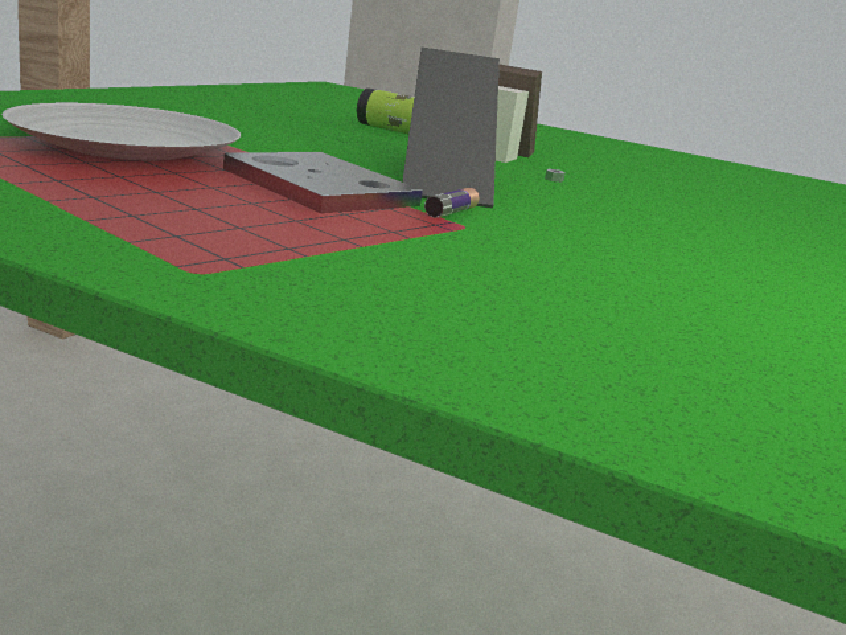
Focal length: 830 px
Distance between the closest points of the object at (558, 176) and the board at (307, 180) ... 25cm
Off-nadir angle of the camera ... 69 degrees
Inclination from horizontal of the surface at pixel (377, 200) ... 90 degrees
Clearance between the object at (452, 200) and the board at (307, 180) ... 2cm
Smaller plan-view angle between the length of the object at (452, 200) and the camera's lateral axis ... 59 degrees
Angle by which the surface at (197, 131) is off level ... 25 degrees
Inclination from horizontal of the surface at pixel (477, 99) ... 31 degrees
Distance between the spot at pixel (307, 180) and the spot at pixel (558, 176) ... 35cm
